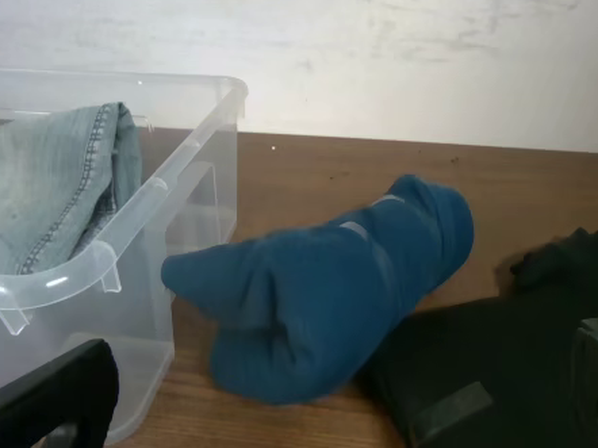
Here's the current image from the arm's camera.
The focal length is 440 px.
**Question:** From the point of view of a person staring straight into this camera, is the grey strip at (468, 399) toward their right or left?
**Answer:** left

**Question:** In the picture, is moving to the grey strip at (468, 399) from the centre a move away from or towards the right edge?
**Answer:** towards

